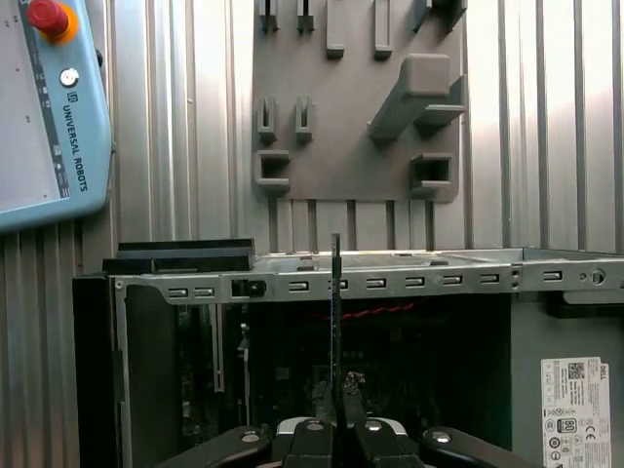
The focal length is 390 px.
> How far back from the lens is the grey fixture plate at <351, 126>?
It's 38 centimetres away.
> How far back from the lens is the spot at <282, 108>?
It's 38 centimetres away.
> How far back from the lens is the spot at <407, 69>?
It's 25 centimetres away.
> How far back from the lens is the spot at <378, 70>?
It's 38 centimetres away.
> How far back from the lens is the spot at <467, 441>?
It's 11 centimetres away.
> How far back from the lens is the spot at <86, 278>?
It's 22 centimetres away.
